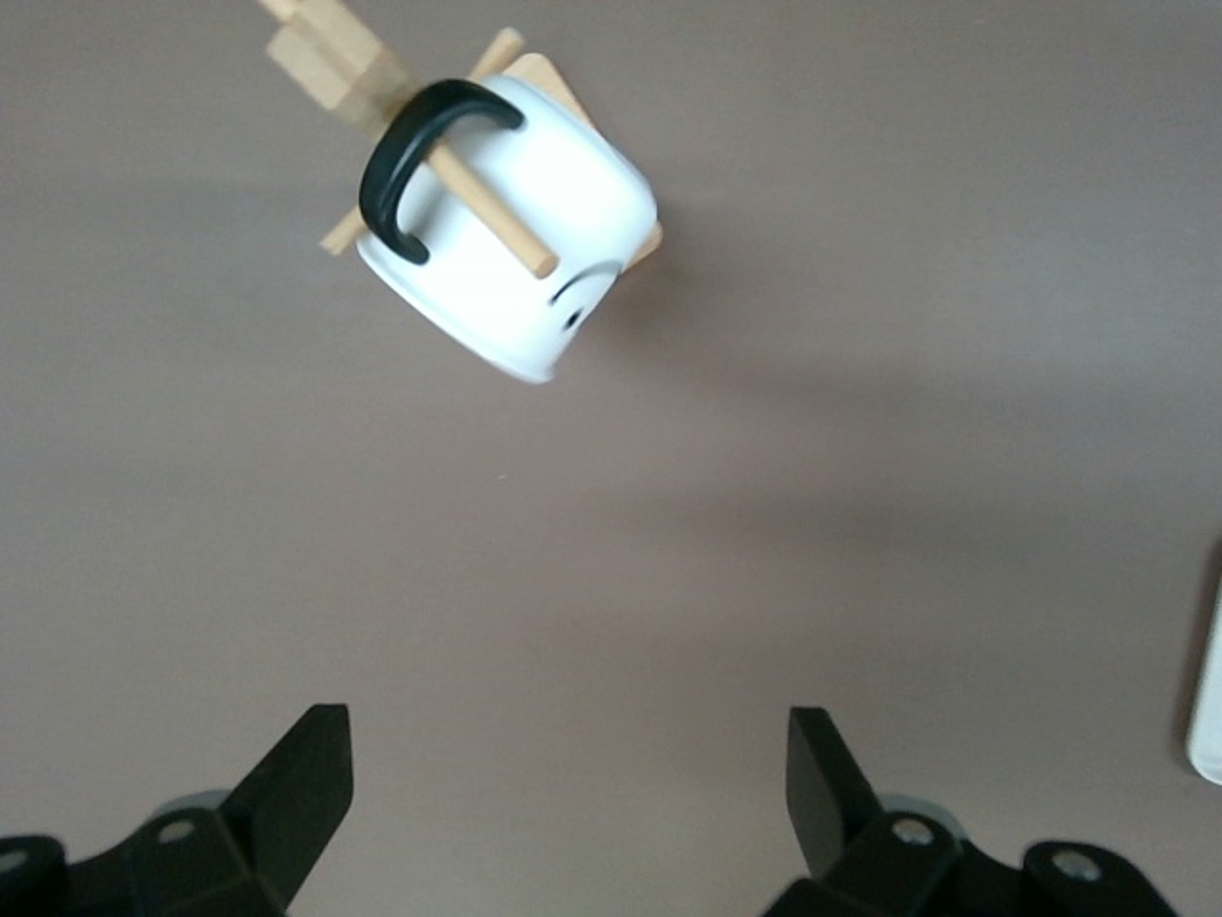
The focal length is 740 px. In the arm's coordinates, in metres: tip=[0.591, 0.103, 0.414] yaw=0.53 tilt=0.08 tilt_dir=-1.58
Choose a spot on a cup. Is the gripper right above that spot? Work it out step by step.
Cup: at (568, 188)
Spot straight below the gripper: (626, 461)
Gap right in the picture ≈ -0.009 m
Gap up in the picture ≈ 0.143 m
Picture right, in the arm's axes = (cos(yaw), sin(yaw)) = (cos(0.53), sin(0.53)) = (0.863, 0.506)
Picture up, in the arm's axes = (-sin(yaw), cos(yaw)) = (-0.506, 0.863)
Move = gap right × picture right + gap up × picture up = -0.009 × (0.863, 0.506) + 0.143 × (-0.506, 0.863) = (-0.080, 0.119) m
New position = tip + move = (0.591, 0.103) + (-0.080, 0.119) = (0.511, 0.222) m
Length of the move = √((-0.080)² + 0.119²) = 0.143 m
Lined up (within 0.02 m)? 0.143 ≥ 0.02, so no
